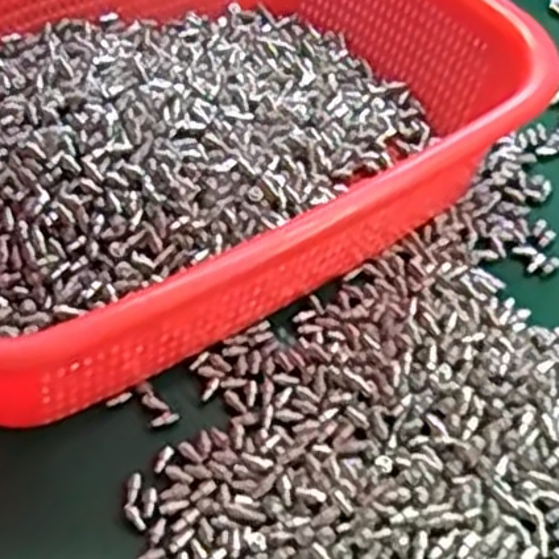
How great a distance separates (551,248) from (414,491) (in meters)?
0.14

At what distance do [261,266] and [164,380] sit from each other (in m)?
0.07

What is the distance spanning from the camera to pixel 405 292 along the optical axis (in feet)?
1.25

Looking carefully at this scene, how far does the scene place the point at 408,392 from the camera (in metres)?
0.34

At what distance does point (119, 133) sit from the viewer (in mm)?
364

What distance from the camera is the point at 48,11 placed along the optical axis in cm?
42.8

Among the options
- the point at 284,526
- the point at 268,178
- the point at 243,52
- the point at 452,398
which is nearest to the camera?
the point at 284,526

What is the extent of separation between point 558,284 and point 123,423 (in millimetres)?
187

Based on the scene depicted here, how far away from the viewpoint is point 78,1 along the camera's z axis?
1.427 ft

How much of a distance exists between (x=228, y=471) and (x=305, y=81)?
0.674 ft

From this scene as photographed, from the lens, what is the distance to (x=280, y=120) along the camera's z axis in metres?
0.42

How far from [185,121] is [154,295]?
125mm

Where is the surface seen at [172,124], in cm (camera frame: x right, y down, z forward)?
(-4.5, -6.4, 38.0)

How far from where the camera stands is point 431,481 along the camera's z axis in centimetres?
31.9

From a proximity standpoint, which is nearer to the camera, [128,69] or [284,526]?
[284,526]

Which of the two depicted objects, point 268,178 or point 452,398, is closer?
point 452,398

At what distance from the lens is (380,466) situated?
327 mm

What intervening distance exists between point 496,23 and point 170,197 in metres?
0.16

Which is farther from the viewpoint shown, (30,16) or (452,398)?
(30,16)

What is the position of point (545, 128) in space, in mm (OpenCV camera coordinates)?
(126, -73, 457)

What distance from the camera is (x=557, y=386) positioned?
353 millimetres

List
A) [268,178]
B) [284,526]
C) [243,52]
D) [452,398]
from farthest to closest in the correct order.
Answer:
[243,52] > [268,178] > [452,398] > [284,526]

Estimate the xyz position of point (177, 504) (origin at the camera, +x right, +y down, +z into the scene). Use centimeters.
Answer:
(-3.5, 7.4, 31.5)
